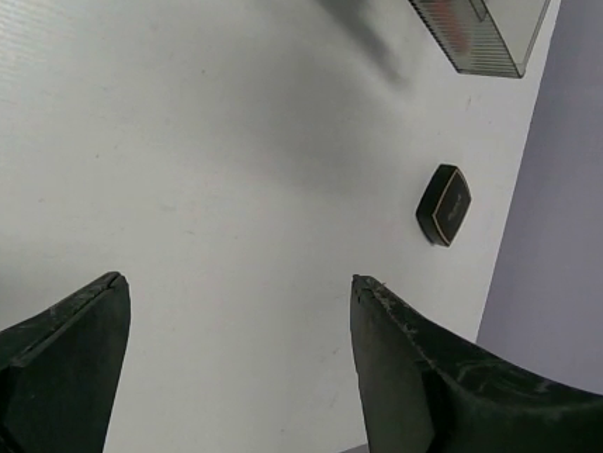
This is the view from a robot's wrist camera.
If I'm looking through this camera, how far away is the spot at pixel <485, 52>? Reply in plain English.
The spot at pixel <485, 52> is at a depth of 15.6 inches.

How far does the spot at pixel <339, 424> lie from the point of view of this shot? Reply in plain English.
Seen from the camera, the spot at pixel <339, 424> lies at a depth of 20.7 inches.

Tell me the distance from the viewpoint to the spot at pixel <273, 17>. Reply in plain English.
Along the camera's viewing axis, the spot at pixel <273, 17> is 13.9 inches out.

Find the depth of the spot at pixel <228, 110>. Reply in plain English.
From the viewpoint of this photo, the spot at pixel <228, 110> is 13.5 inches away.

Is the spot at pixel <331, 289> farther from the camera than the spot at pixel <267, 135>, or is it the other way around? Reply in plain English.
Checking the spot at pixel <331, 289> against the spot at pixel <267, 135>, the farther from the camera turns out to be the spot at pixel <331, 289>.

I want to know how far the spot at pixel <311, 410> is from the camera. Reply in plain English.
The depth of the spot at pixel <311, 410> is 19.1 inches.

